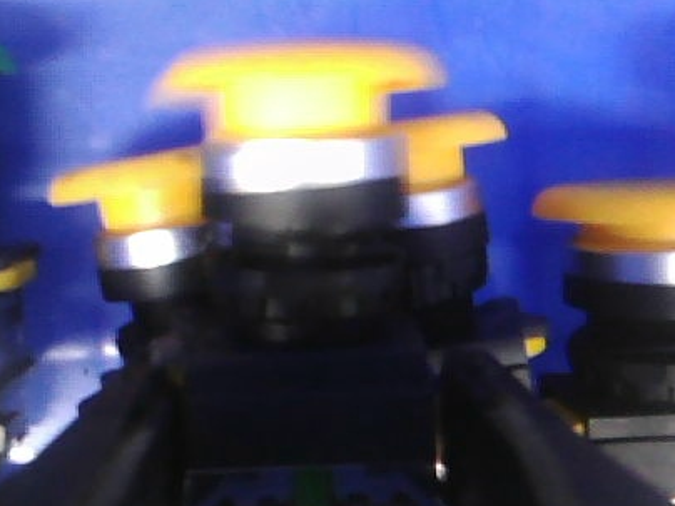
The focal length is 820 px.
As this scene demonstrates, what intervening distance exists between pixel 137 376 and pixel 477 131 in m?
0.065

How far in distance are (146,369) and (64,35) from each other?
76 mm

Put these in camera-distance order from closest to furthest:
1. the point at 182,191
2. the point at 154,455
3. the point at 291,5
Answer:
the point at 154,455 → the point at 182,191 → the point at 291,5

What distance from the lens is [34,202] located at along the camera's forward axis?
15.9 centimetres

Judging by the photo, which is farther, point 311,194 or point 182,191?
point 182,191

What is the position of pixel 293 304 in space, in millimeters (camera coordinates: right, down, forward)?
(-6, 7, 112)

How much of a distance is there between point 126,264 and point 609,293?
0.080 m

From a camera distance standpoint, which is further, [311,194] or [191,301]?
[191,301]

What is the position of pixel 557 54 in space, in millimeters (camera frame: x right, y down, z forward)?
(42, -38, 159)

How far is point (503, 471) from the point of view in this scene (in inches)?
3.76

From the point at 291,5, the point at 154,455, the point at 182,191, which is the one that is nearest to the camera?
the point at 154,455

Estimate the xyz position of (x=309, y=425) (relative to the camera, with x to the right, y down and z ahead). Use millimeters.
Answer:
(-4, 24, 113)

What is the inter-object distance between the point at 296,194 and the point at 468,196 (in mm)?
39

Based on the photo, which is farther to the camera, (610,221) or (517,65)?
(517,65)

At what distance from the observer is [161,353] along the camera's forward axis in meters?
0.119

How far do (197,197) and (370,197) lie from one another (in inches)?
1.39

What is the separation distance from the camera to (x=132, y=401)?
0.348 ft

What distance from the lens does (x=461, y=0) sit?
159 millimetres

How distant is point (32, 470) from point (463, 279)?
75 millimetres

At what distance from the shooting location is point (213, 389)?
0.113 m

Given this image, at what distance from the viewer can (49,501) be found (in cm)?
8.1

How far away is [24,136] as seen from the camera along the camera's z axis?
158mm

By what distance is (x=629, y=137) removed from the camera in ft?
0.526
